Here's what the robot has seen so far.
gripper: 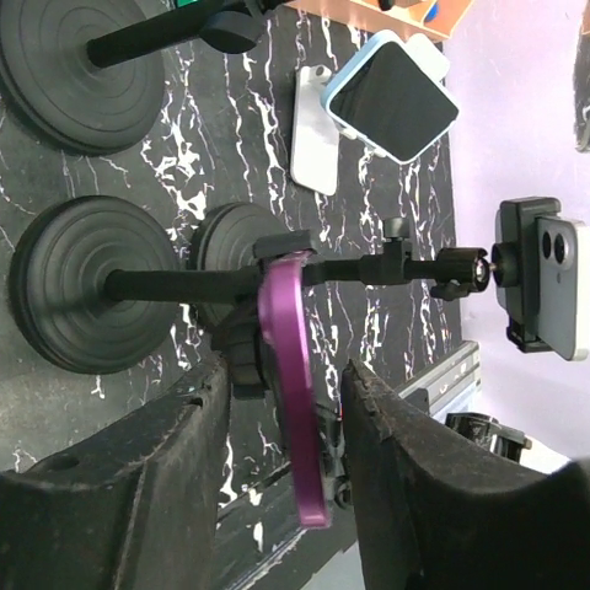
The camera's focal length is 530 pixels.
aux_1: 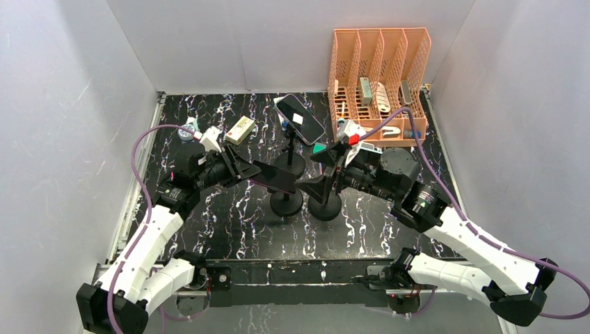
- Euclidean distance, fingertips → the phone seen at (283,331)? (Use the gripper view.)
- 2.6 cm
